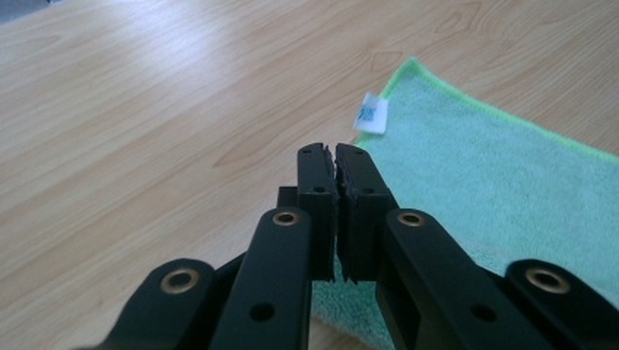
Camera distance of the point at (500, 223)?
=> About 16.8 centimetres from the camera.
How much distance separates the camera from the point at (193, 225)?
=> It's roughly 16.5 centimetres from the lens.
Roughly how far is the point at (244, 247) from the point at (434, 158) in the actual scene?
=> approx 11.9 centimetres
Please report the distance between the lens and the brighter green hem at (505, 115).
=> 20.4 centimetres.
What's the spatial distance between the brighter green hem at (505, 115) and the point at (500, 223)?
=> About 7.8 centimetres.
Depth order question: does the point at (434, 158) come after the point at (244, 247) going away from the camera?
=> Yes
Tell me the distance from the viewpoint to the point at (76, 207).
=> 16.9 centimetres from the camera.
